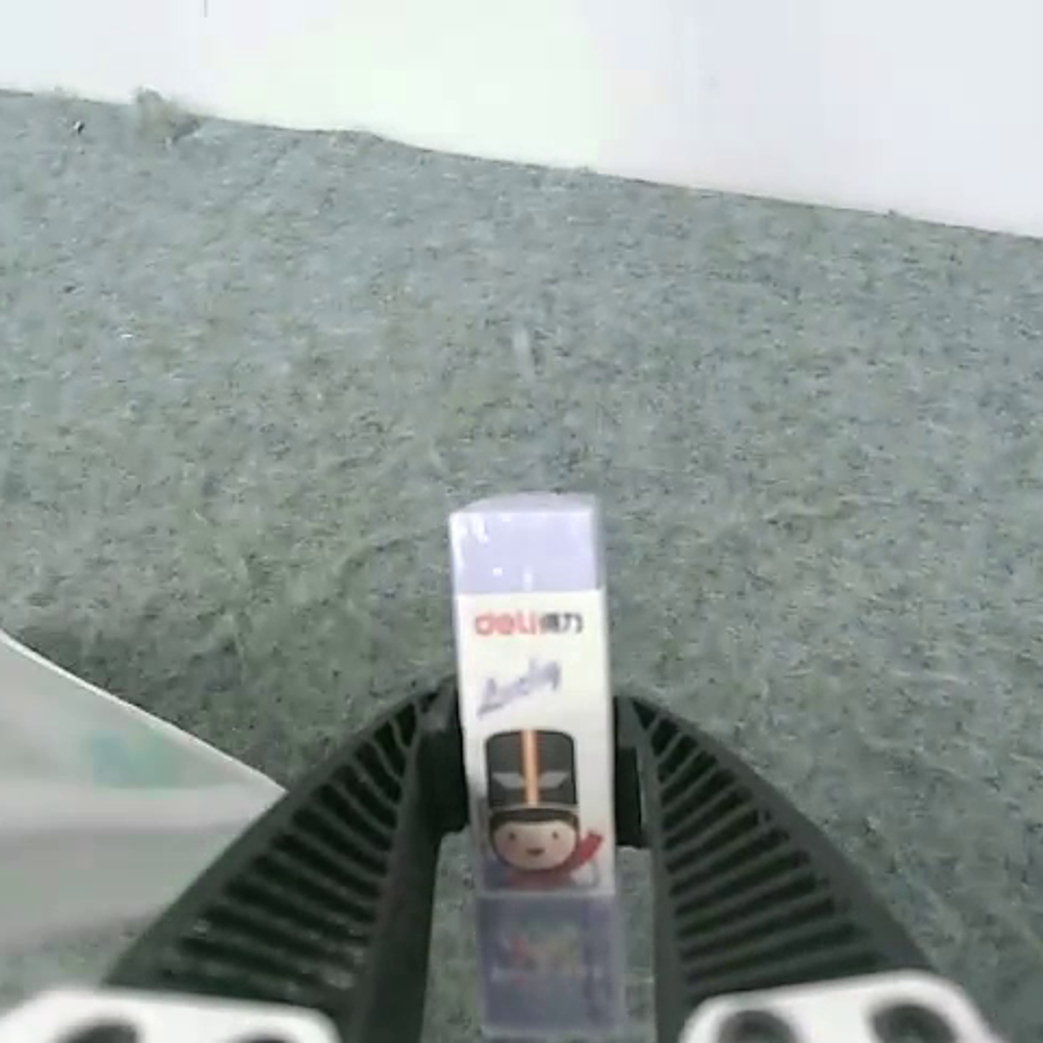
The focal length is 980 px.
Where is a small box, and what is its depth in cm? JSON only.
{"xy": [531, 720], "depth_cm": 12.0}
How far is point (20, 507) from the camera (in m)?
0.338
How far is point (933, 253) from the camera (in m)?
0.414
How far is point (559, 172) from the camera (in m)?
0.452
